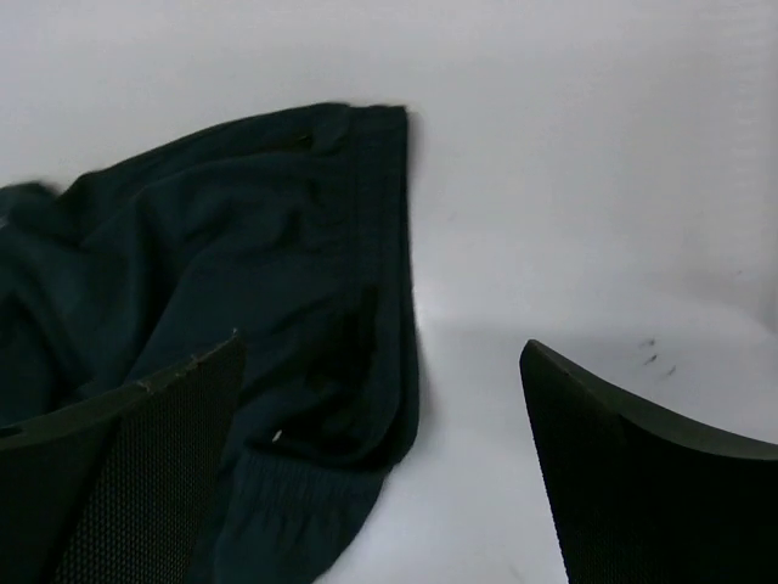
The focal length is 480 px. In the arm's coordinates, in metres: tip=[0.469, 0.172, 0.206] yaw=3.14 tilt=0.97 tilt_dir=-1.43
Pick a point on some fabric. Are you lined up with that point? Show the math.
Fabric: pixel (260, 225)
Where the gripper would land if it went straight down: (449, 339)
Offset right in the picture ≈ -0.131 m
Offset up in the picture ≈ 0.080 m
Picture right, in the arm's axes = (cos(yaw), sin(yaw)) = (cos(3.14), sin(3.14)) = (-1.000, 0.002)
Picture up, in the arm's axes = (-sin(yaw), cos(yaw)) = (-0.002, -1.000)
Move = offset right × picture right + offset up × picture up = -0.131 × (-1.000, 0.002) + 0.080 × (-0.002, -1.000) = (0.131, -0.080) m
New position = tip + move = (0.469, 0.172) + (0.131, -0.080) = (0.600, 0.092) m
Length of the move = √(0.131² + (-0.080)²) = 0.153 m
Lined up (within 0.02 m)? 0.153 ≥ 0.02, so no
